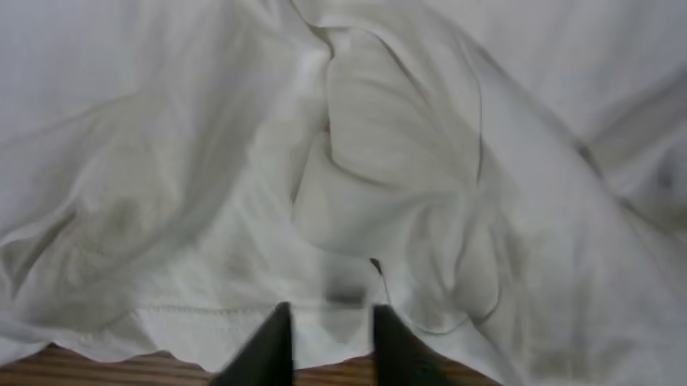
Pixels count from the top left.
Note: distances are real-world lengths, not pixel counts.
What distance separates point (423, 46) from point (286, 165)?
approx. 5.8 cm
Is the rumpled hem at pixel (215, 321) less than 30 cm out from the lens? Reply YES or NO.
YES
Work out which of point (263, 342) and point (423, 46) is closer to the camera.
point (263, 342)
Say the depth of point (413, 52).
approx. 10.6 cm
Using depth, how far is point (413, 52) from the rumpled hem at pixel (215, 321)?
approx. 12.1 cm
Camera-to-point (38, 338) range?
approx. 13.1 cm
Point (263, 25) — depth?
approx. 11.2 cm
